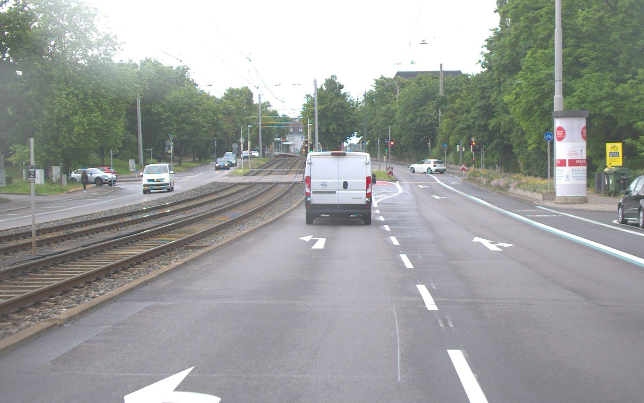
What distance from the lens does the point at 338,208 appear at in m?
33.9

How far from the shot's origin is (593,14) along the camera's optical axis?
63083 millimetres

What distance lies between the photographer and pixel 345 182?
3387 cm

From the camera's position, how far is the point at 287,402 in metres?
7.93

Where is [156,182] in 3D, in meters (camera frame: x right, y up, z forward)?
(-11.09, 0.98, 78.14)

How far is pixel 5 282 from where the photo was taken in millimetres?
17209

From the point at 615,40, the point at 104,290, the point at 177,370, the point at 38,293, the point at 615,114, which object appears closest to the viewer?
the point at 177,370

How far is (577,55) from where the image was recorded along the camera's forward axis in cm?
6597

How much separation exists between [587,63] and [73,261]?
2093 inches

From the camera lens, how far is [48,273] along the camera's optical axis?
62.1 ft

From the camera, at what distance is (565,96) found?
6360 cm

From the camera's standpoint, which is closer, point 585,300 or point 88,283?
point 585,300

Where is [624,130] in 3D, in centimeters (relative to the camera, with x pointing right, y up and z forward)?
(1744, 383, 6582)

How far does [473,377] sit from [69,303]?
6785 millimetres

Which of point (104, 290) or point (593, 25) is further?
point (593, 25)

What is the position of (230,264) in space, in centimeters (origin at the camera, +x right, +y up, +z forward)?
(-155, -115, 1981)

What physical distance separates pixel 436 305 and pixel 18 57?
52.3 meters

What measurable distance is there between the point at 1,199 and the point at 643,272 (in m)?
50.7

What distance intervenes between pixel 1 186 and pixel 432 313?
6768 centimetres

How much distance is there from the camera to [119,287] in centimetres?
1507

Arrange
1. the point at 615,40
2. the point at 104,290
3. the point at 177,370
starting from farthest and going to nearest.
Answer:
the point at 615,40
the point at 104,290
the point at 177,370

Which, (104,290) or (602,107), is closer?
(104,290)

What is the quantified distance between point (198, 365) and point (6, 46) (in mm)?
54888
